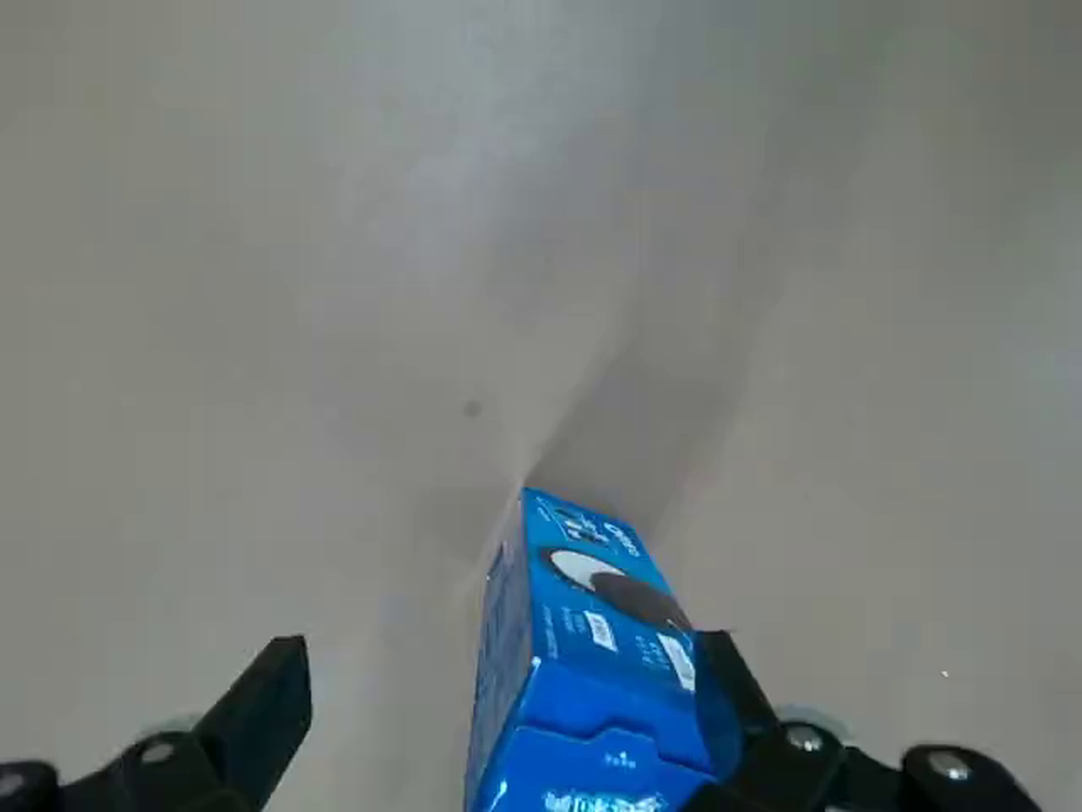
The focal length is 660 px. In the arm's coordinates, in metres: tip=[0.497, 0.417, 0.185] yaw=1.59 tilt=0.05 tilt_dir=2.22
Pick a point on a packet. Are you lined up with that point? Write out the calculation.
Packet: at (590, 669)
Spot straight below the gripper: (512, 488)
Offset right in the image ≈ 0.021 m
Offset up in the image ≈ -0.010 m
Image right, in the arm's axes = (cos(yaw), sin(yaw)) = (cos(1.59), sin(1.59)) = (-0.019, 1.000)
Image up, in the arm's axes = (-sin(yaw), cos(yaw)) = (-1.000, -0.019)
Move = offset right × image right + offset up × image up = 0.021 × (-0.019, 1.000) + (-0.010) × (-1.000, -0.019) = (0.010, 0.021) m
New position = tip + move = (0.497, 0.417) + (0.010, 0.021) = (0.507, 0.438) m
Distance to move = √(0.010² + 0.021²) = 0.023 m
Lined up (within 0.02 m)? 0.023 ≥ 0.02, so no
